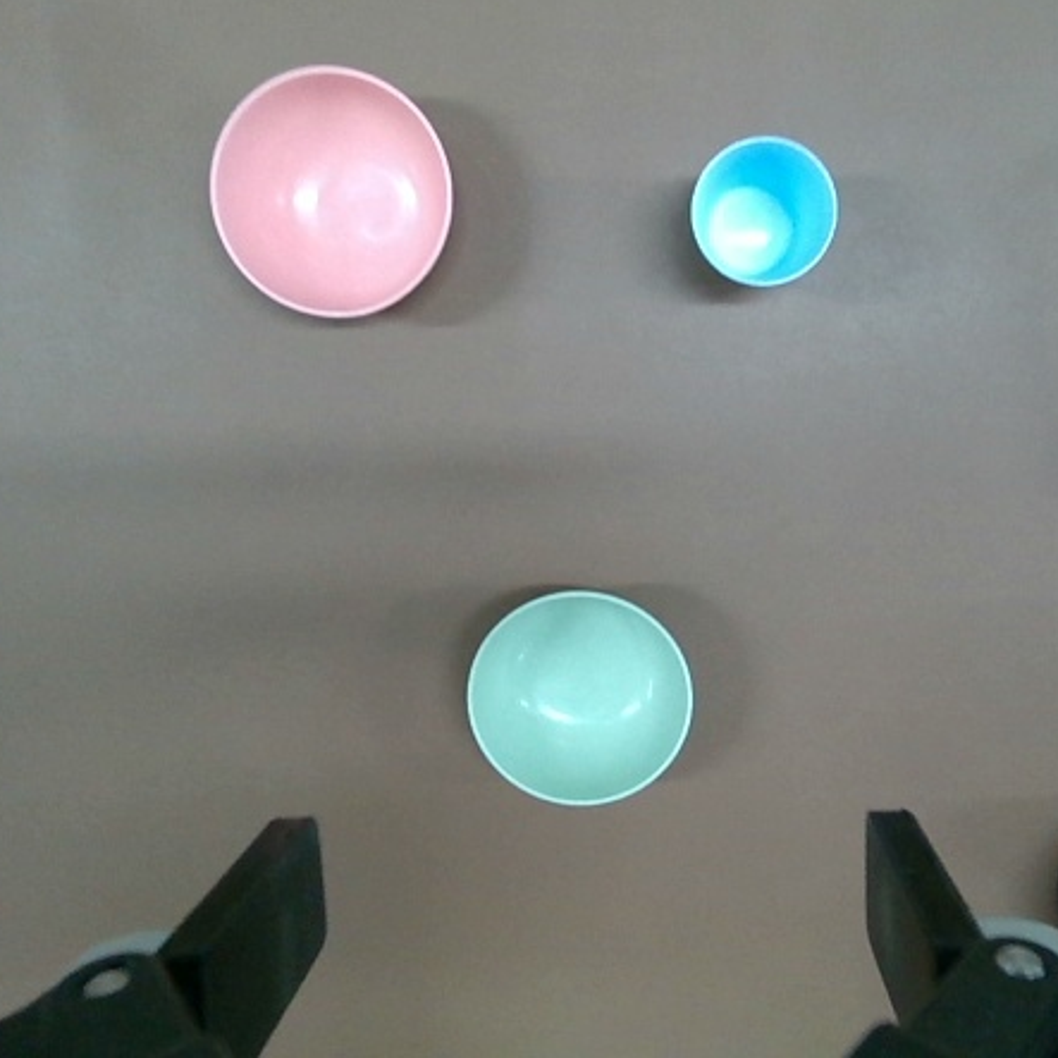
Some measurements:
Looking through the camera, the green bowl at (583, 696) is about 600 mm away.
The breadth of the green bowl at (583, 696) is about 140 mm.
